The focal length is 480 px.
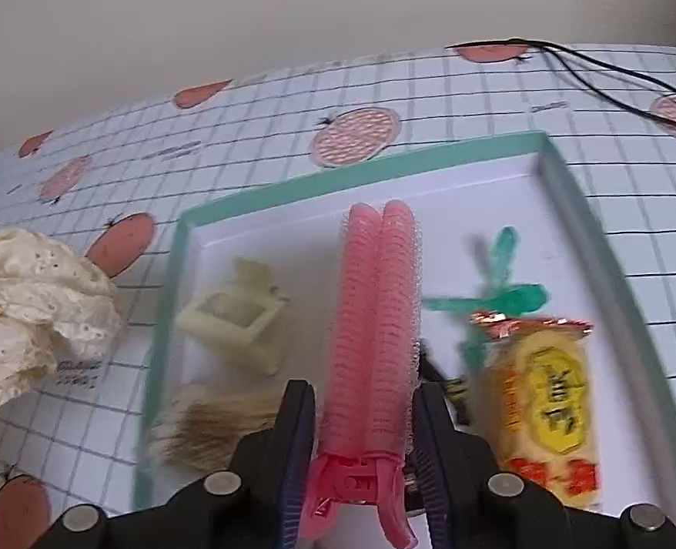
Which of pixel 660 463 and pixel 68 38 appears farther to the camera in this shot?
pixel 68 38

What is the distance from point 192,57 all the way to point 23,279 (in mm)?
414

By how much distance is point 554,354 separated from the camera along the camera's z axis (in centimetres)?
17.5

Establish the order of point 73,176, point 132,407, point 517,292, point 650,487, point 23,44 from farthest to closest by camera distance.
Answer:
point 23,44
point 73,176
point 132,407
point 517,292
point 650,487

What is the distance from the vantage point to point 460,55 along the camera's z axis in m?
0.373

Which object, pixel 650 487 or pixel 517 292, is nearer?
pixel 650 487

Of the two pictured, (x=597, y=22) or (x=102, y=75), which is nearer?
(x=597, y=22)

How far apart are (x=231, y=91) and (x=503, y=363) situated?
38.1 centimetres

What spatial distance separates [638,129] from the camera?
27.3cm

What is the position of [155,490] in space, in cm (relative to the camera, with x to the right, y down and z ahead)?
(-8.7, 10.2, 19.7)

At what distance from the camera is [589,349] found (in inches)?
7.75

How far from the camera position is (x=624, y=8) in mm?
342

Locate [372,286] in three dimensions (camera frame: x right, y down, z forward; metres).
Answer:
(0.010, 0.004, 0.142)

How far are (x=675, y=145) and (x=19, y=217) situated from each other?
60.7 cm

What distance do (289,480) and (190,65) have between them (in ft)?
1.654

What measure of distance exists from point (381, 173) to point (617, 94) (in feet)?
0.669

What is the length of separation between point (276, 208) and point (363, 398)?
187 millimetres

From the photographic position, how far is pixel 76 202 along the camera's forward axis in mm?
407

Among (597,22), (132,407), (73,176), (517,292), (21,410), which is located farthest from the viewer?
(73,176)

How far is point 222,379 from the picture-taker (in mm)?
243

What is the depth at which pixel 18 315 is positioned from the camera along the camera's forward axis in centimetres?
13.5

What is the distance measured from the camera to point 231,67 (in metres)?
0.474

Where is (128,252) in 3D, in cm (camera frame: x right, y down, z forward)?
(-15.8, -1.6, 33.4)
